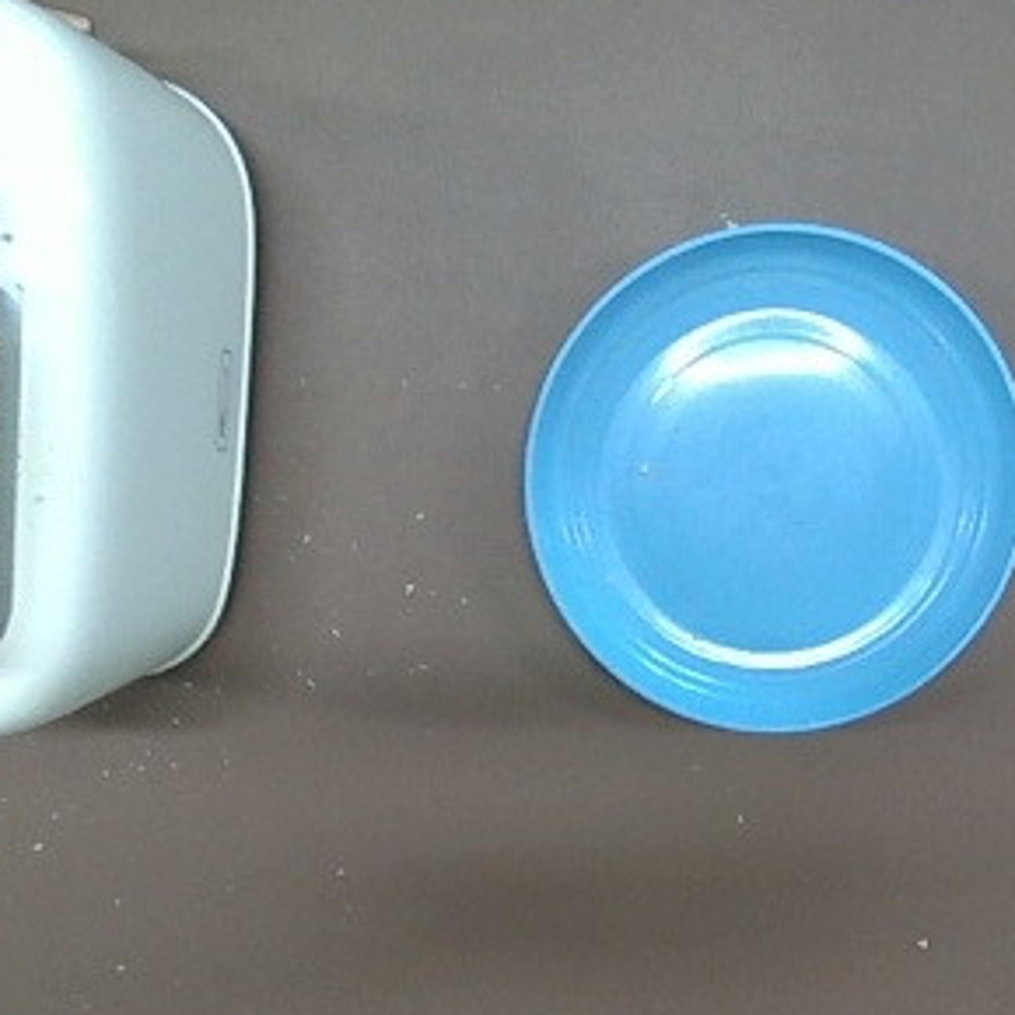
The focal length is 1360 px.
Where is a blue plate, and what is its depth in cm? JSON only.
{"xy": [782, 467], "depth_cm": 54.7}
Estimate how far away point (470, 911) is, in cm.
59.1
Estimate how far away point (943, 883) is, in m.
0.590
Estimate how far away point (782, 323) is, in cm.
53.2
